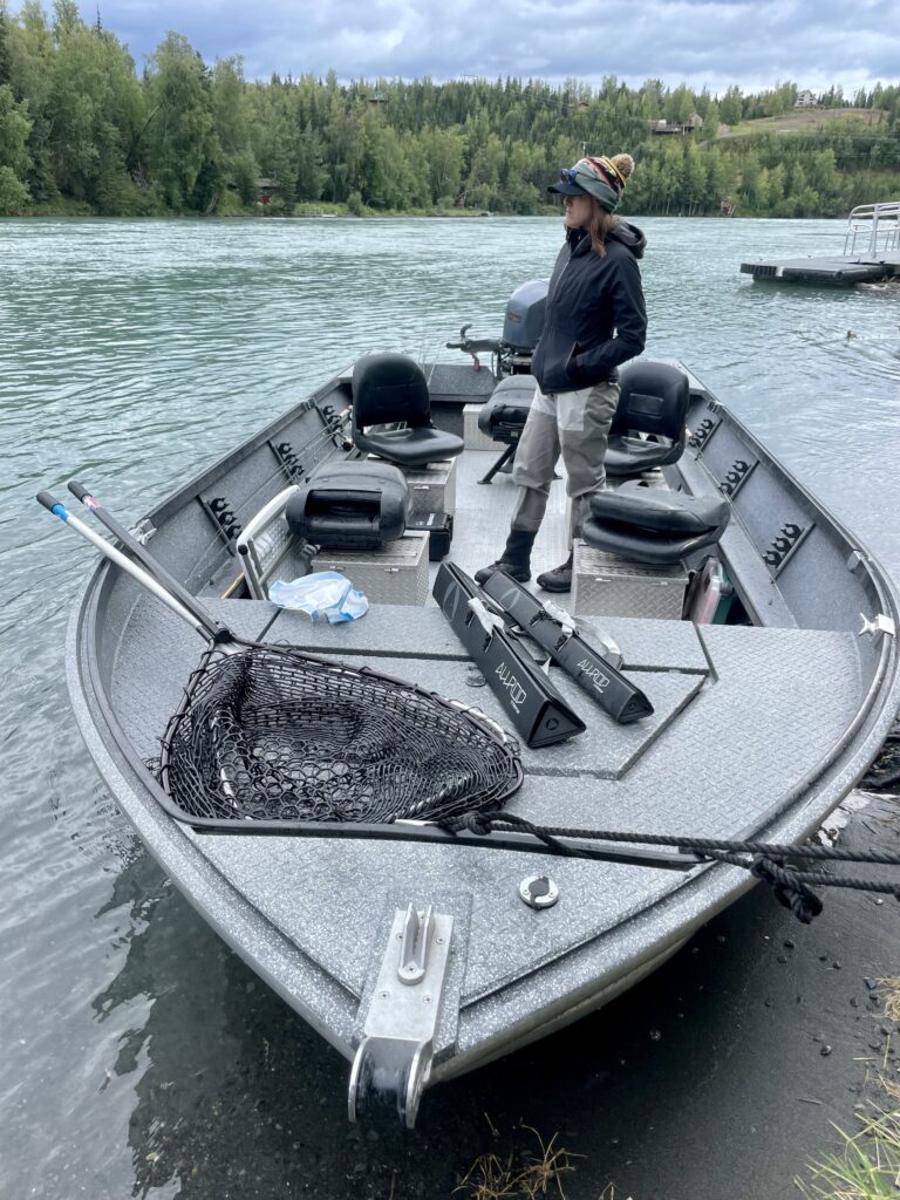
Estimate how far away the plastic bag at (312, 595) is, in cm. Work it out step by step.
Edge pixels: (270, 585), (369, 607)
Real span ≈ 34.4 cm
Span in pixels = √((369 − 270)² + (607 − 585)²) = 101 px
Focal length ≈ 830 px
Distance = focal length × real span ÷ span in pixels = 830 × 34.4 ÷ 101 = 282.7 cm
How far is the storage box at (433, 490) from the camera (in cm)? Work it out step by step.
Edge pixels: (451, 457), (451, 516)
Real span ≈ 33.7 cm
Span in pixels = 516 − 457 = 59 px
Distance = focal length × real span ÷ span in pixels = 830 × 33.7 ÷ 59 = 474.1 cm
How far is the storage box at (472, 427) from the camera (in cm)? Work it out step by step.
Edge pixels: (477, 404), (479, 451)
Real span ≈ 36.0 cm
Span in pixels = √((479 − 477)² + (451 − 404)²) = 47 px
Distance = focal length × real span ÷ span in pixels = 830 × 36.0 ÷ 47 = 635.7 cm
